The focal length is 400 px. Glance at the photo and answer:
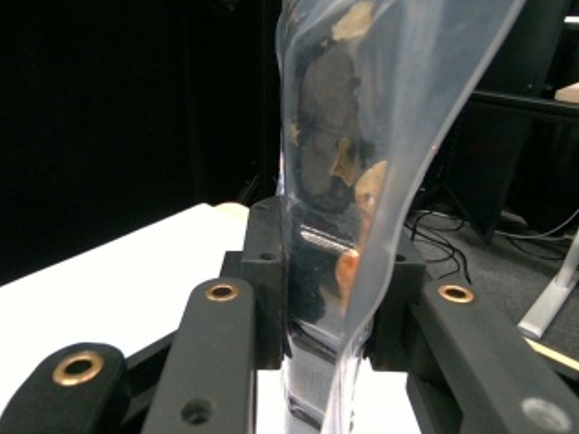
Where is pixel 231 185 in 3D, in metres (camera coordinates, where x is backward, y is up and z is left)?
(-1.641, 0.128, 0.238)

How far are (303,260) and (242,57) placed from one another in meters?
1.525

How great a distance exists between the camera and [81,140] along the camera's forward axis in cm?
112.2

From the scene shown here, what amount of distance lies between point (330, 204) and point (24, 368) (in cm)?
39.1

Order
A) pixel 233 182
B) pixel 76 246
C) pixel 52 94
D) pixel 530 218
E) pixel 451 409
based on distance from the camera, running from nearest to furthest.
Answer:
pixel 451 409 < pixel 52 94 < pixel 76 246 < pixel 233 182 < pixel 530 218

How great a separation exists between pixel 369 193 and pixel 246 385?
0.123 ft

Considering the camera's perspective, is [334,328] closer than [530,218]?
Yes

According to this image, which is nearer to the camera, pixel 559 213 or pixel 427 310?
pixel 427 310

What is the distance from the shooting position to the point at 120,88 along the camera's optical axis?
1.161m

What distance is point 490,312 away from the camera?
6.9 centimetres

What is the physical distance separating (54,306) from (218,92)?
1.162 meters

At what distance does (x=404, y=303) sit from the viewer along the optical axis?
8.2cm

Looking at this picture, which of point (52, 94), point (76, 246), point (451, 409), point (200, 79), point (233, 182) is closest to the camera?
point (451, 409)

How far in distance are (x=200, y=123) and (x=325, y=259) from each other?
142.7cm

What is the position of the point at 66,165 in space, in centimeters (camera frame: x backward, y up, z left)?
(-111.4, 14.6, 63.2)

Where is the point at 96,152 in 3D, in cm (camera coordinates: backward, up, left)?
(-116.6, 19.0, 57.3)

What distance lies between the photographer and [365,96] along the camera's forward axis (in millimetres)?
65

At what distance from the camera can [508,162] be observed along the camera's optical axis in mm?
1394

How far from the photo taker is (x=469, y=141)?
1.696 m

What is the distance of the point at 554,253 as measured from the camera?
1726mm

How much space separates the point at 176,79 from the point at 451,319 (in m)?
1.370

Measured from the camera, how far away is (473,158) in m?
1.658

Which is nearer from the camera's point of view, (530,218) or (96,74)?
(96,74)
